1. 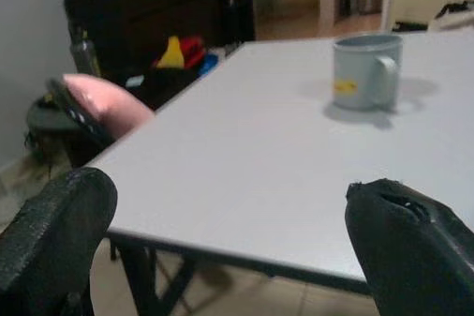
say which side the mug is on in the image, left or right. right
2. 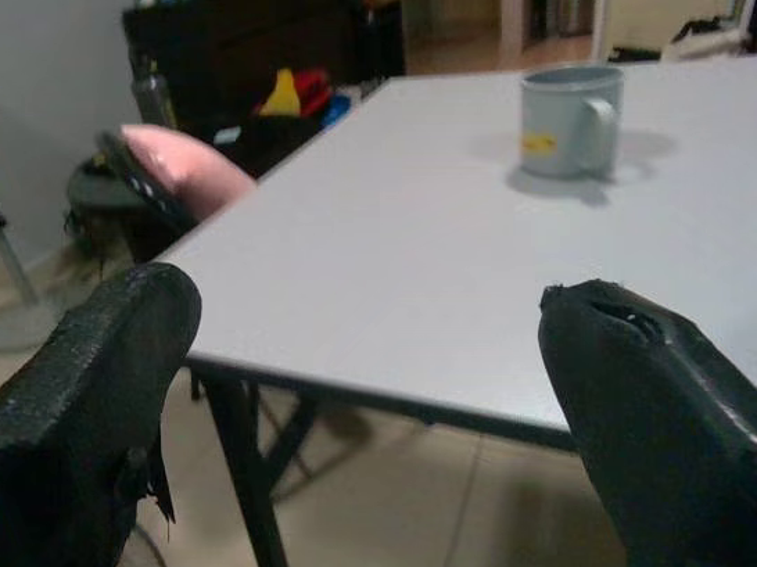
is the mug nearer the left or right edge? right
